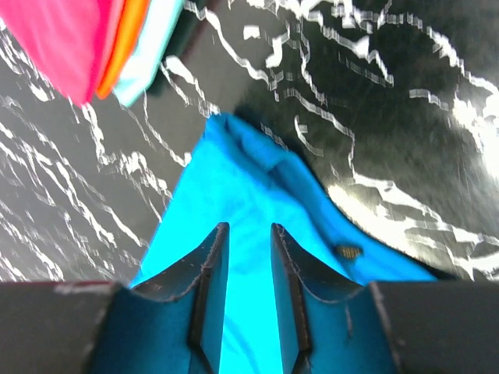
gripper has to go left to reach the blue cloth @ (235, 187)? (yes/no)
=> yes
How far should the end effector advance along its axis to be level with the blue cloth @ (235, 187)?
=> approximately 6 cm
